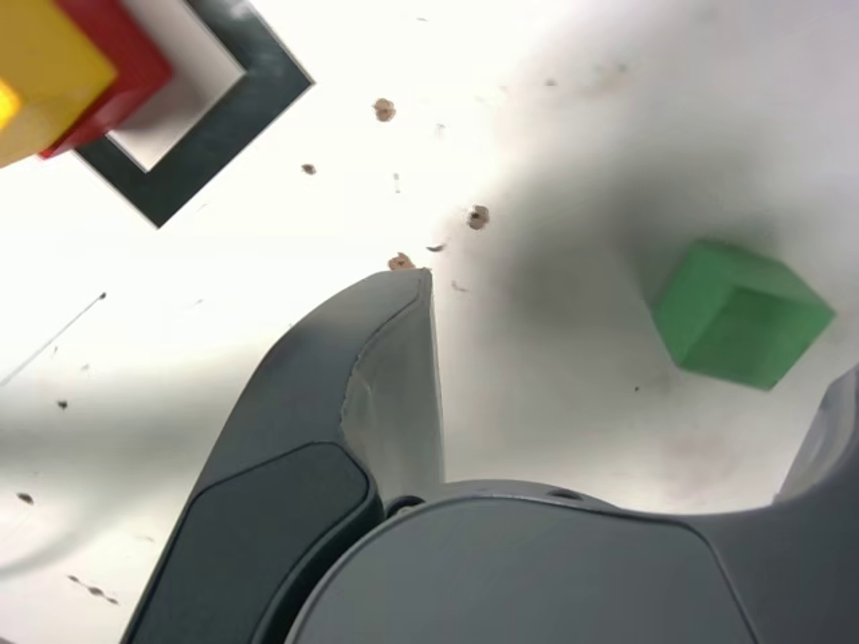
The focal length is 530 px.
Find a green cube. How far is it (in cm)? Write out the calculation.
Pixel: (740, 313)
Edges: (676, 268), (792, 367)
Size in the image = sqrt((792 - 676)^2 + (367 - 268)^2) = 153 px
Real size: about 5.7 cm
Distance from the camera = focal length * real size / size in the image = 530 * 5.7 / 153 = 19.7 cm
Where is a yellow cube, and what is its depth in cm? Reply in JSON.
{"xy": [40, 75], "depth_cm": 13.4}
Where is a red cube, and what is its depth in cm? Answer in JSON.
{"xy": [124, 61], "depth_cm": 16.8}
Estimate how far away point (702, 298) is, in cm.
20.0
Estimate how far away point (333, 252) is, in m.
0.229
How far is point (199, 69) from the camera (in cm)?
19.1
